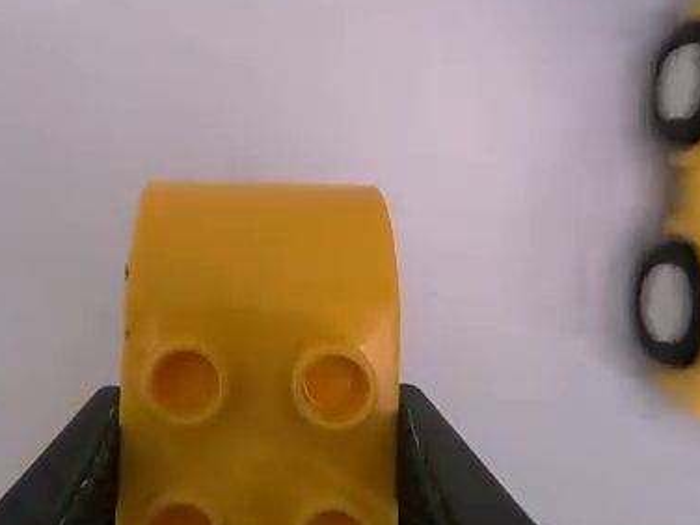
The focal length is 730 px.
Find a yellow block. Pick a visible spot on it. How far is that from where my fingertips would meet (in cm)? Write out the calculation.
Where the fingertips would meet: at (248, 429), depth ≈ 9.5 cm
Yellow block: at (259, 362), depth ≈ 8.5 cm
Ahead = object depth - fingertip depth = 8.5 - 9.5 = -1.0 cm
Right of the fingertips ≈ 0.1 cm
Down from the fingertips ≈ -1.1 cm
Distance = √(ahead² + right² + down²) = √((-1.0)² + 0.1² + (-1.1)²) = 1.5 cm
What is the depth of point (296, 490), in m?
0.08
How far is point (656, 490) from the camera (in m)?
0.17
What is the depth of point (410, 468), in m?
0.07
